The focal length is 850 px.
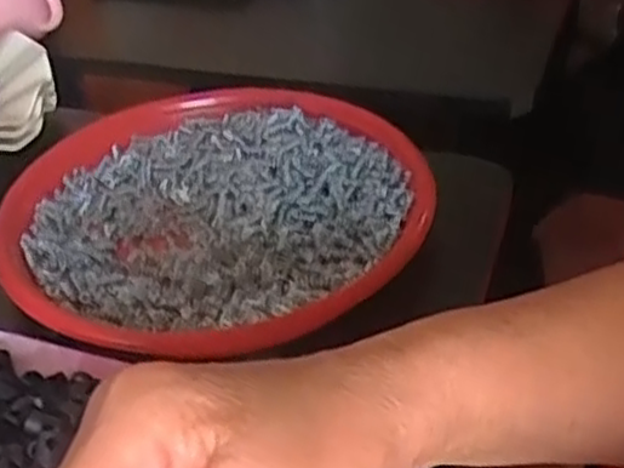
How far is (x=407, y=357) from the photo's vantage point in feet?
0.876

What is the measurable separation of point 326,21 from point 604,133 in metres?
0.323

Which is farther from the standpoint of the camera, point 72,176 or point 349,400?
point 72,176

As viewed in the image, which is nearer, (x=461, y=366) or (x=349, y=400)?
(x=349, y=400)

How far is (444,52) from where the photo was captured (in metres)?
0.823

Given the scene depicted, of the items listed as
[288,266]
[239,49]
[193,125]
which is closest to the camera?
[288,266]

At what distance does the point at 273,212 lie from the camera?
47.8cm

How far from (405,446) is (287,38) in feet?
2.070

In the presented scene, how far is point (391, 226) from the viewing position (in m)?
0.461

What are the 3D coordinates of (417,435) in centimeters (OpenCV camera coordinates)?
(3.2, 6.1, 25.7)

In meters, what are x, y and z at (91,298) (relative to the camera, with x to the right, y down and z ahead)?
(-0.112, 0.033, 0.437)

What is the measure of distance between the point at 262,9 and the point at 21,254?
44.0 cm

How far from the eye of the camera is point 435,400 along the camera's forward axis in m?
0.262

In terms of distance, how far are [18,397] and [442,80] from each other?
58.2cm

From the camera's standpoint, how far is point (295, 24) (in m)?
0.828

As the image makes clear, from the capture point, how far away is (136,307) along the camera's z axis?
0.430m

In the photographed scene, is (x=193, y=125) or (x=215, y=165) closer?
(x=215, y=165)

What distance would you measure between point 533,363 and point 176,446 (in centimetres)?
12.4

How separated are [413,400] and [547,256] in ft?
4.747

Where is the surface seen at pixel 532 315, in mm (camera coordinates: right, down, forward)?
(77, 29, 298)

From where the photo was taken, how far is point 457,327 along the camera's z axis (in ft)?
0.929

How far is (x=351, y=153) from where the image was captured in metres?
0.505

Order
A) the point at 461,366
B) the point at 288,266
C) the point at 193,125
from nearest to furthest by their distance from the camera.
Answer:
the point at 461,366, the point at 288,266, the point at 193,125
